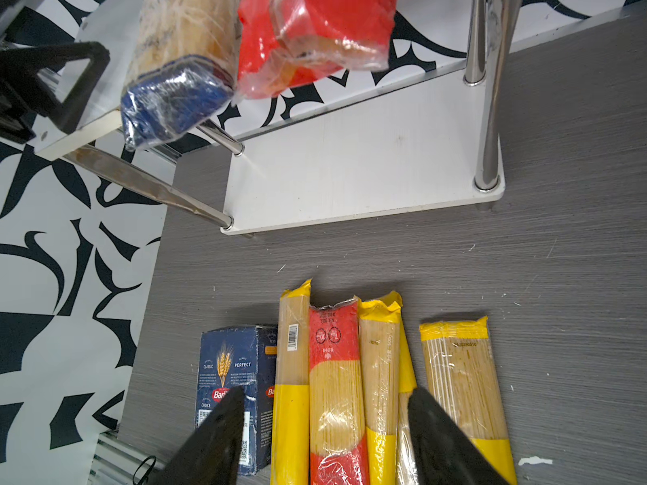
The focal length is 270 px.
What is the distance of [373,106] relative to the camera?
1.557 ft

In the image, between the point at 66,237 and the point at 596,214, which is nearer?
the point at 596,214

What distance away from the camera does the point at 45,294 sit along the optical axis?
604mm

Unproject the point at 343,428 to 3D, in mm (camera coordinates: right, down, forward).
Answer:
(28, 229, 356)

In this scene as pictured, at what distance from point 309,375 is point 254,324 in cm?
15.2

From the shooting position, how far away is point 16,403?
0.56 meters

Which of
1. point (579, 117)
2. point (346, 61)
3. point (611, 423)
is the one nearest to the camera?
point (346, 61)

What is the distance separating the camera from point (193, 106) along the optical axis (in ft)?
0.51

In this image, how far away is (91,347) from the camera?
0.67 m

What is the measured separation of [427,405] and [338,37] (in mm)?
126

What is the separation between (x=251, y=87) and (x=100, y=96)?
227 millimetres

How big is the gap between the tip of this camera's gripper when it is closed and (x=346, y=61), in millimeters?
123

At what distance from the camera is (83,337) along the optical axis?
65.4 cm

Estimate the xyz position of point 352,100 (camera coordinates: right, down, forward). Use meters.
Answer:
(0.063, -0.286, 0.586)

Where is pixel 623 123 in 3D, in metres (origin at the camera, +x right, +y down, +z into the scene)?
(0.393, -0.145, 0.343)

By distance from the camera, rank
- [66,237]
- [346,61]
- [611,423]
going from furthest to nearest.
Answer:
[66,237] > [611,423] > [346,61]

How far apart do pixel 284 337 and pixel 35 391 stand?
22.30 inches

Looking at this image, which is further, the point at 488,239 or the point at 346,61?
the point at 488,239

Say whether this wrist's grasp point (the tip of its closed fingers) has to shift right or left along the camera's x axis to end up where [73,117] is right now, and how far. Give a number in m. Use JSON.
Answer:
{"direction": "left", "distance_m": 0.239}

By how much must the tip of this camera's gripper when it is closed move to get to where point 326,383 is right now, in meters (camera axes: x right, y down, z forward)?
(0.001, 0.136, 0.291)

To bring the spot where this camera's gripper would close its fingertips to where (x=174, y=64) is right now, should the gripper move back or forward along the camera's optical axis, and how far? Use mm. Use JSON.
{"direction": "forward", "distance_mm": 49}

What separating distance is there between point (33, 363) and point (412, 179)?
2.695ft

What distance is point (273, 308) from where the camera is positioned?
0.54 m

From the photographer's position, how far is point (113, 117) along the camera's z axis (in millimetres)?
263

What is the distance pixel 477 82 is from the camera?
1.270 feet

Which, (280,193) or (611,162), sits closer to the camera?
(611,162)

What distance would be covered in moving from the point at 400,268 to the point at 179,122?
361 mm
